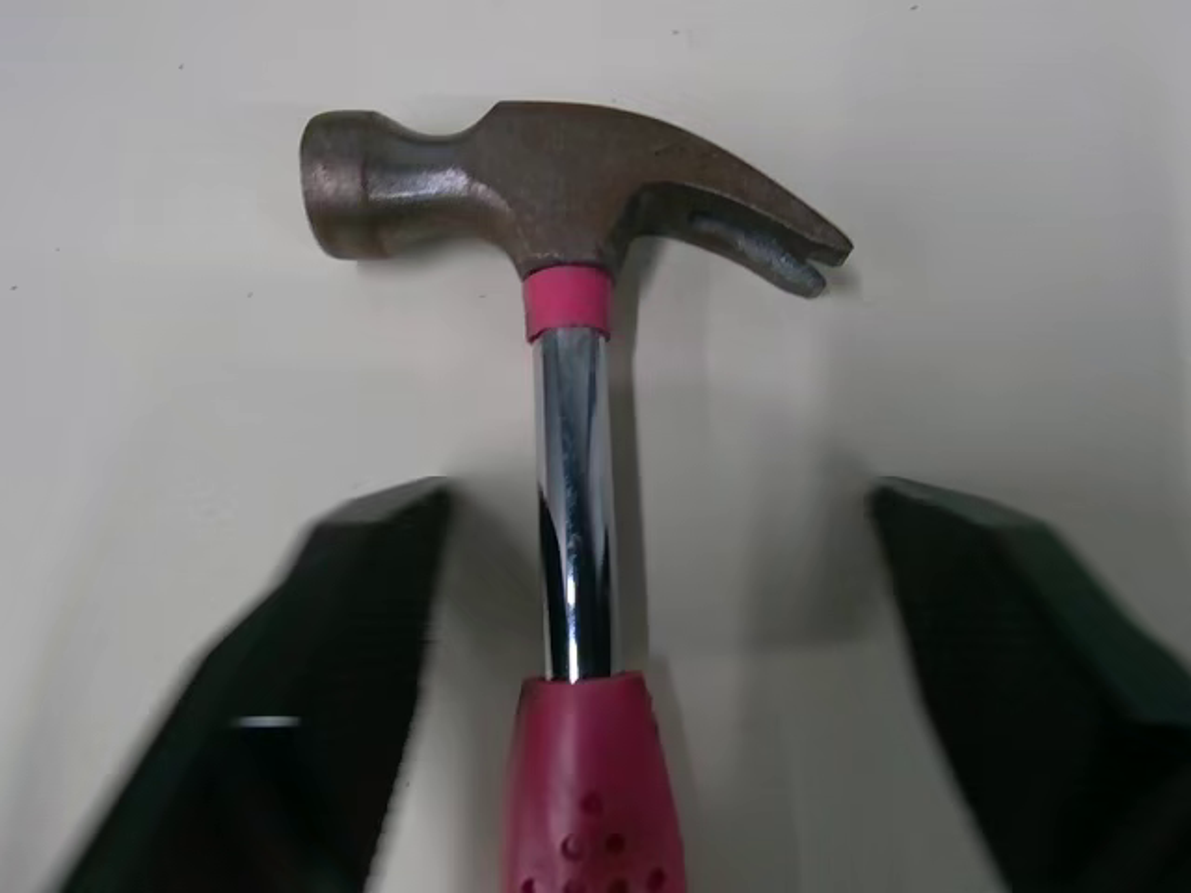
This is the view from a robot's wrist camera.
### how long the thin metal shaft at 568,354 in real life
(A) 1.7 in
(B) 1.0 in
A

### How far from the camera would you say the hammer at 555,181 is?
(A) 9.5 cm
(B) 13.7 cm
A

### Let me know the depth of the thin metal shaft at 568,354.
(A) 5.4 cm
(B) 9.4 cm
B

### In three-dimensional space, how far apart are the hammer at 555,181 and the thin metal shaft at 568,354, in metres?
0.022 m.

